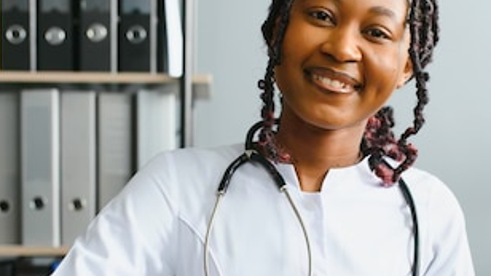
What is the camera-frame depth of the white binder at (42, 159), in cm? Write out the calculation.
Edge pixels: (39, 89), (40, 246)
Real span across the view ≈ 34.9 cm
Span in the image = √((40 − 39)² + (246 − 89)²) = 157 px
Focal length ≈ 890 px
Depth = focal length × real span ÷ span in the image = 890 × 34.9 ÷ 157 = 197.8 cm
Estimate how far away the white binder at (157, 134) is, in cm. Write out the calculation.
Edge pixels: (140, 90), (140, 168)
Real span across the view ≈ 17.8 cm
Span in the image = 168 − 90 = 78 px
Depth = focal length × real span ÷ span in the image = 890 × 17.8 ÷ 78 = 203.1 cm
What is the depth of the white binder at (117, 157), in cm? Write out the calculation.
Edge pixels: (104, 92), (104, 206)
Real span across the view ≈ 25.8 cm
Span in the image = 206 − 92 = 114 px
Depth = focal length × real span ÷ span in the image = 890 × 25.8 ÷ 114 = 201.4 cm
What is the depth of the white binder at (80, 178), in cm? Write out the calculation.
Edge pixels: (70, 91), (70, 246)
Real span across the view ≈ 34.8 cm
Span in the image = 246 − 91 = 155 px
Depth = focal length × real span ÷ span in the image = 890 × 34.8 ÷ 155 = 199.8 cm
